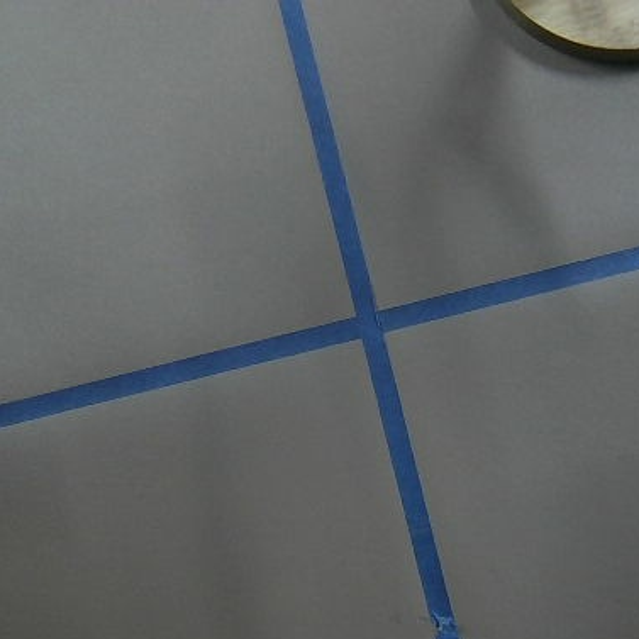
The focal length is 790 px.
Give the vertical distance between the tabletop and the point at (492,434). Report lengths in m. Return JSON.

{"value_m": 0.000}

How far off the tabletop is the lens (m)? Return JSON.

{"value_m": 0.344}

